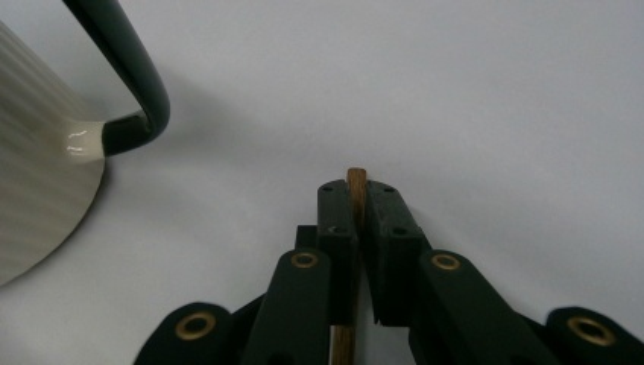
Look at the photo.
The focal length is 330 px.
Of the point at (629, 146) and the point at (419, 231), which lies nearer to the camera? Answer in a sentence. The point at (419, 231) is the nearer one.
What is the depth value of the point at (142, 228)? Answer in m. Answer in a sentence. That's 0.116 metres.
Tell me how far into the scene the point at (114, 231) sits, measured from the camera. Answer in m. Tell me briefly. Approximately 0.116 metres.
